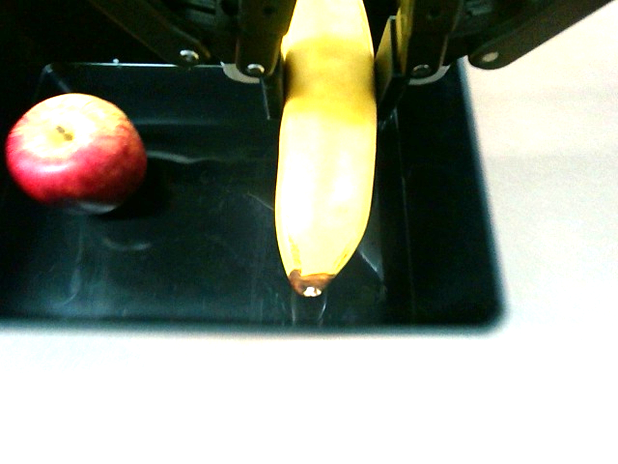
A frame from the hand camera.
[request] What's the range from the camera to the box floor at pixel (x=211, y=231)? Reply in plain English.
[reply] The box floor at pixel (x=211, y=231) lies at roughly 10.7 inches from the camera.
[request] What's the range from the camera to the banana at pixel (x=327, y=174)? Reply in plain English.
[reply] From the viewpoint of this photo, the banana at pixel (x=327, y=174) is 5.0 inches away.
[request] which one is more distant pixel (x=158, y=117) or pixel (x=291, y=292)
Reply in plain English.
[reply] When pixel (x=158, y=117) and pixel (x=291, y=292) are compared by camera distance, the farther is pixel (x=158, y=117).
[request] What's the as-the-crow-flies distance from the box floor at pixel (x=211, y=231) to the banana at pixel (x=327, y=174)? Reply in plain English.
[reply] Straight-line distance, the box floor at pixel (x=211, y=231) to the banana at pixel (x=327, y=174): 6.5 inches.
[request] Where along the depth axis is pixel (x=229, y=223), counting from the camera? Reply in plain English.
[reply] The camera depth at pixel (x=229, y=223) is 10.8 inches.
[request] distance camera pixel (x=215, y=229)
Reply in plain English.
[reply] The distance from the camera to pixel (x=215, y=229) is 10.7 inches.
